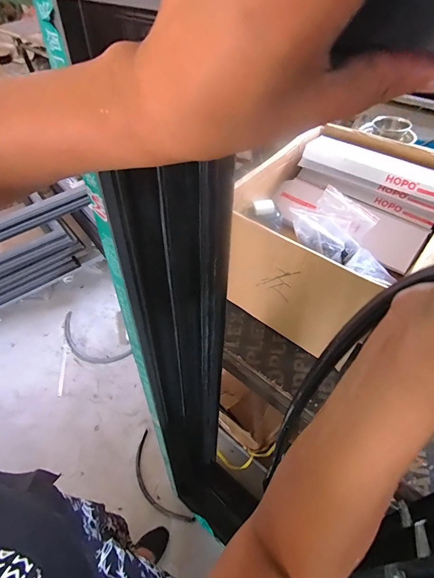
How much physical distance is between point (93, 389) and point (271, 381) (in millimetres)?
1174

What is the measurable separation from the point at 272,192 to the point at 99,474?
1.281 m

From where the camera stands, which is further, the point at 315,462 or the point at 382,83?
the point at 315,462

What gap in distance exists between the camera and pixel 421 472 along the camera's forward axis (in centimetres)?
58.5

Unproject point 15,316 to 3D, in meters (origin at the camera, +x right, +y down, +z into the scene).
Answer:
(-1.140, 0.155, 1.848)

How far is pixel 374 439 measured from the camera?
0.179m

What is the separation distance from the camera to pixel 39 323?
183.5 cm

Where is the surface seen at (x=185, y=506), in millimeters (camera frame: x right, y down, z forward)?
(-116, 809, 1214)

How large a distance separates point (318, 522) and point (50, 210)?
1803 millimetres

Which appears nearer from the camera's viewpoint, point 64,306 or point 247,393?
point 247,393

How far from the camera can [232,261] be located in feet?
2.599

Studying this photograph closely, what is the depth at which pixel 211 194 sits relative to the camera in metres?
0.430

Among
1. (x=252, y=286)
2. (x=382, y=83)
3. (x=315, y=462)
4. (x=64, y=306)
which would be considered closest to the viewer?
(x=382, y=83)

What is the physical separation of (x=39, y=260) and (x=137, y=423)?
0.954 m

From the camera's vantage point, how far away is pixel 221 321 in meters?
0.640

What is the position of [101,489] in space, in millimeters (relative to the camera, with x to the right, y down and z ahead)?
(-459, 797, 1294)

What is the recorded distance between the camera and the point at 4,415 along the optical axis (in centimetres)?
153.8

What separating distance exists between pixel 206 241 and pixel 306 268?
278 mm

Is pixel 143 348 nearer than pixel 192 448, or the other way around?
pixel 143 348

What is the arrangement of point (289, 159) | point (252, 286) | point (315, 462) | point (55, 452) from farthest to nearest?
point (55, 452)
point (289, 159)
point (252, 286)
point (315, 462)

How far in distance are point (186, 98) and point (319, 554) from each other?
0.291 m

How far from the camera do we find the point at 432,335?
0.142 metres

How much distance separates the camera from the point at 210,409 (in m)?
0.887
